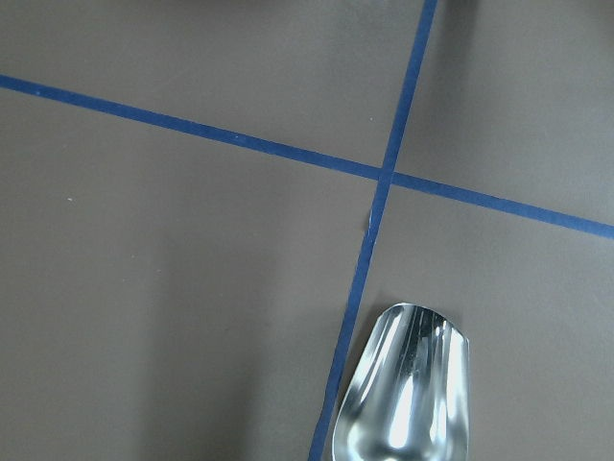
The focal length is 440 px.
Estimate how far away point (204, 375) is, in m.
0.36
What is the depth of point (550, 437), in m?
0.35
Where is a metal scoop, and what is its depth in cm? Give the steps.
Pixel: (404, 412)
Opposite edges: (350, 382), (467, 382)
Span in the image = 467 - 350 = 117 px
Real span ≈ 9.0 cm
Depth = focal length · real span / span in the image = 440 · 9.0 / 117 = 33.8 cm
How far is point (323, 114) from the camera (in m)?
0.35
